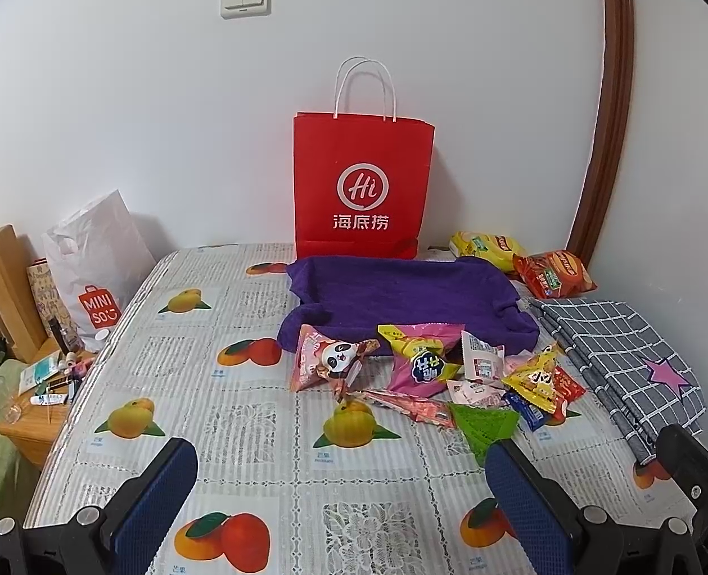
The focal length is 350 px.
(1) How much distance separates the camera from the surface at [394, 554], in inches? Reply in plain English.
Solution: The camera sees the surface at [394, 554] at a depth of 8.3in.
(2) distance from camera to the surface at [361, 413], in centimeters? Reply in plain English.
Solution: From the lens, the surface at [361, 413] is about 34.6cm away.
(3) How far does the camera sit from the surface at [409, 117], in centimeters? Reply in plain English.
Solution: From the viewpoint of this photo, the surface at [409, 117] is 61.5cm away.
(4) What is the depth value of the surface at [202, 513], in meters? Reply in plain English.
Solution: The surface at [202, 513] has a depth from the camera of 0.227m.
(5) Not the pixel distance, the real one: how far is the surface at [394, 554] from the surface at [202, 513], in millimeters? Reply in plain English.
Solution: Taking depth into account, the surface at [394, 554] and the surface at [202, 513] are 167mm apart.
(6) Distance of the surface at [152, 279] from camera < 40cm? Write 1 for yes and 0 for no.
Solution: 0
